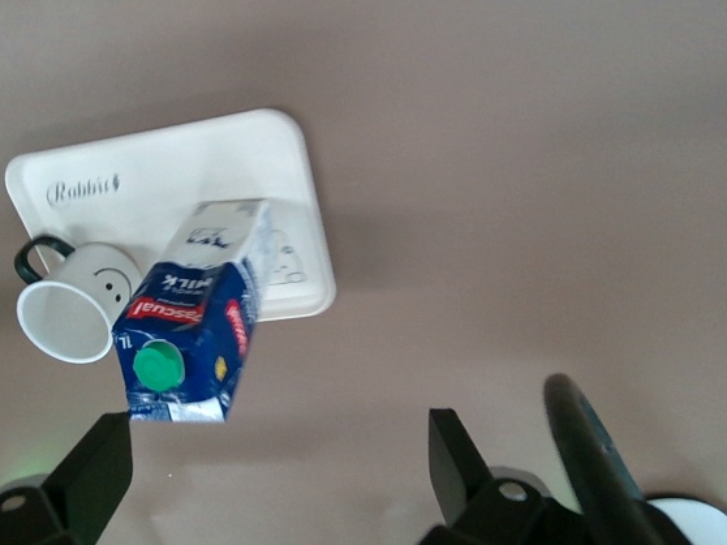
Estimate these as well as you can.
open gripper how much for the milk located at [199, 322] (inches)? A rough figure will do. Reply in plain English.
To grasp the milk located at [199, 322], the gripper must open about 4 inches.
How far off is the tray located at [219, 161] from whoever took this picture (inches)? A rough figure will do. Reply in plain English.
The distance from the camera to the tray located at [219, 161] is 19 inches.
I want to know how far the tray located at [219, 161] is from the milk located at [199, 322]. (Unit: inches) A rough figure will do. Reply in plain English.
The segment joining the tray located at [219, 161] and the milk located at [199, 322] has a length of 8 inches.
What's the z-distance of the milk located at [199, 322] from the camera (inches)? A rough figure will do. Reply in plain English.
Looking through the camera, the milk located at [199, 322] is about 13 inches away.
